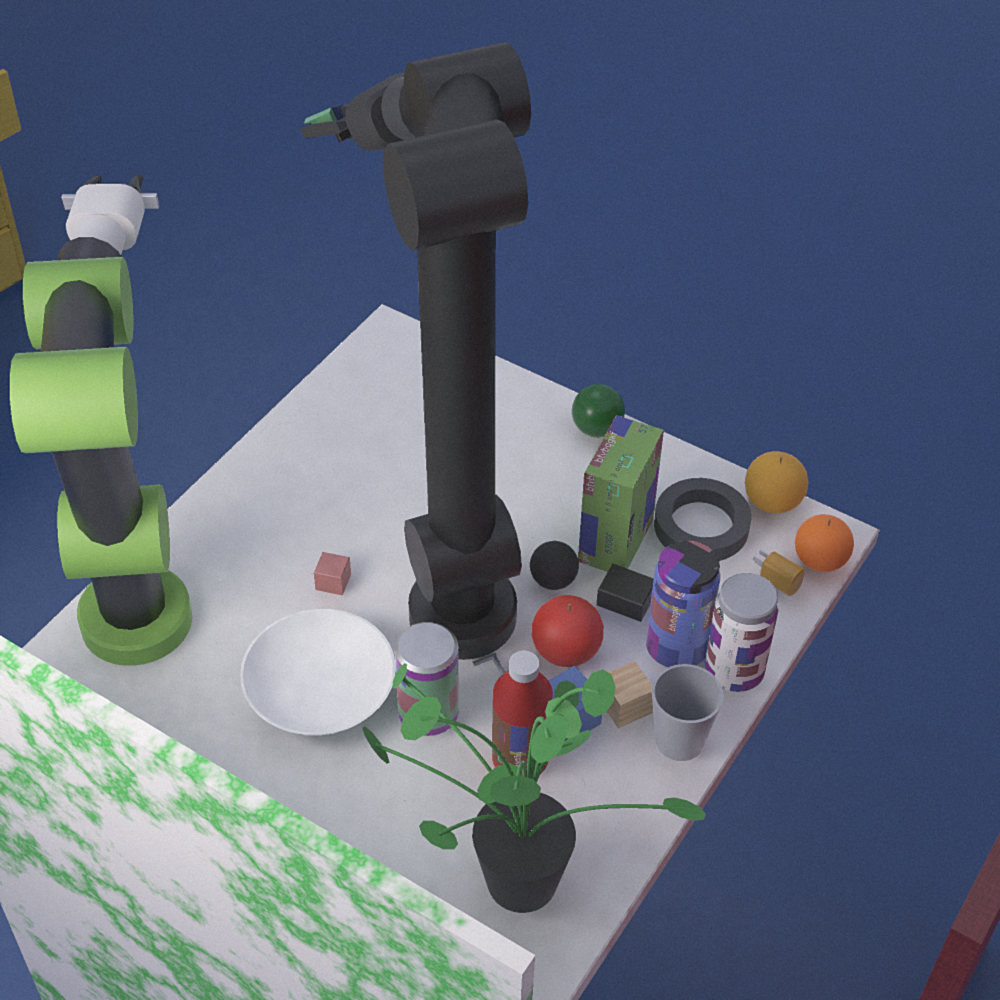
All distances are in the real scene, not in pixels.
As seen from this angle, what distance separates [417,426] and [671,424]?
44.38 inches

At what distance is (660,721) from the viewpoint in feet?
5.738

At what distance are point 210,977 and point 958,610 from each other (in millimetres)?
1559

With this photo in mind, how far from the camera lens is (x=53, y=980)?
2.196 m

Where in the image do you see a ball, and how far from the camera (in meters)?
(596,409), 2.064 meters

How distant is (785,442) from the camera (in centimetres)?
313.7

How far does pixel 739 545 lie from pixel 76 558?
2.485 ft

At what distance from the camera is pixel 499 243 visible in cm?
351.0

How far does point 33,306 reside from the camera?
180.3 centimetres

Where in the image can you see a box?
(619, 494)

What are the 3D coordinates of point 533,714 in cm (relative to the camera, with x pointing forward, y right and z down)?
(169.0, 3.4, 21.5)

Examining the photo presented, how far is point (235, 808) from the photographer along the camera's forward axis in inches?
57.73

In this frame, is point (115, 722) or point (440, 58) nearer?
point (115, 722)

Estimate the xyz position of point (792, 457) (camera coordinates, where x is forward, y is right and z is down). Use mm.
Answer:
(2006, 348, -51)

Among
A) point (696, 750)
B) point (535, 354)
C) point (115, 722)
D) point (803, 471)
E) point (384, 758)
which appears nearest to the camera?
point (115, 722)

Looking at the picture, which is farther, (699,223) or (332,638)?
(699,223)

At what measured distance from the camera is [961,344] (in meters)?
3.322

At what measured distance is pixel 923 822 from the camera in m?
2.598

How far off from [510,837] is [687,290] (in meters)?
1.977
